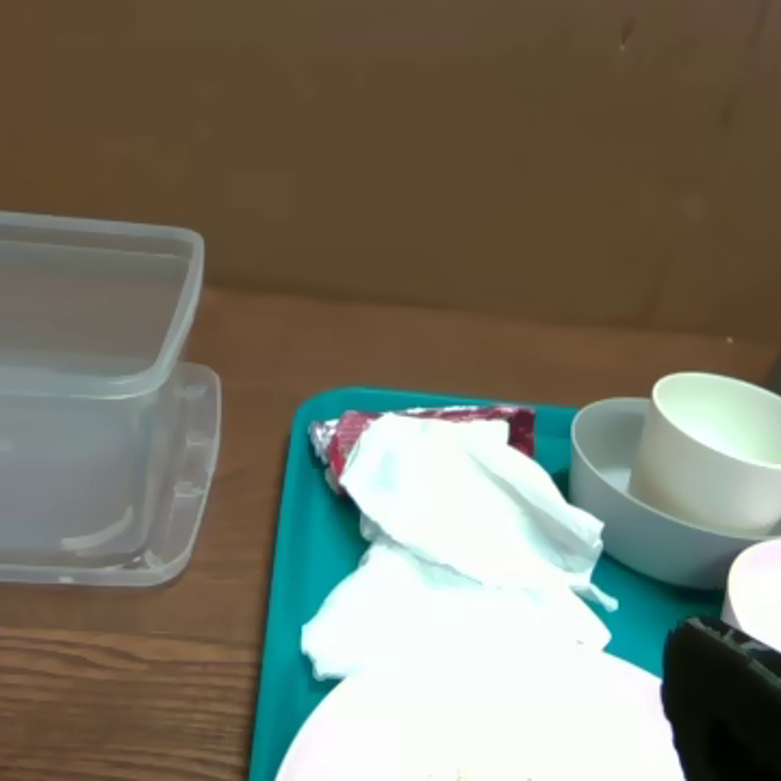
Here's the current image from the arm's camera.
Is the plate at (504, 727) less than 40 cm from the gripper's fingertips? Answer: yes
